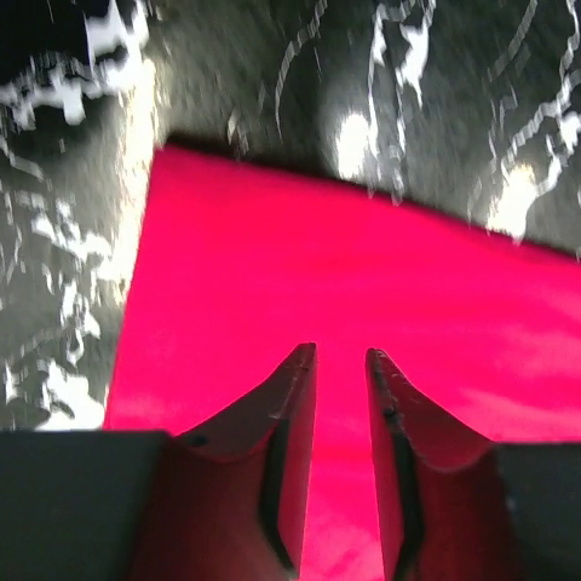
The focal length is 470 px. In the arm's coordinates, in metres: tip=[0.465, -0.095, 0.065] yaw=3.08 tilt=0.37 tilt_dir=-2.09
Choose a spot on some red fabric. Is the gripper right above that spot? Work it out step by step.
Red fabric: pixel (535, 345)
Spot straight below the gripper: (323, 283)
Gap right in the image ≈ 0.101 m
Gap up in the image ≈ -0.041 m
Image right, in the arm's axes = (cos(yaw), sin(yaw)) = (cos(3.08), sin(3.08)) = (-0.998, 0.062)
Image up, in the arm's axes = (-sin(yaw), cos(yaw)) = (-0.062, -0.998)
Move = gap right × image right + gap up × image up = 0.101 × (-0.998, 0.062) + (-0.041) × (-0.062, -0.998) = (-0.098, 0.047) m
Goal = tip + move = (0.465, -0.095) + (-0.098, 0.047) = (0.367, -0.048) m
Distance to move = √((-0.098)² + 0.047²) = 0.109 m
Lined up (within 0.02 m)? 0.109 ≥ 0.02, so no
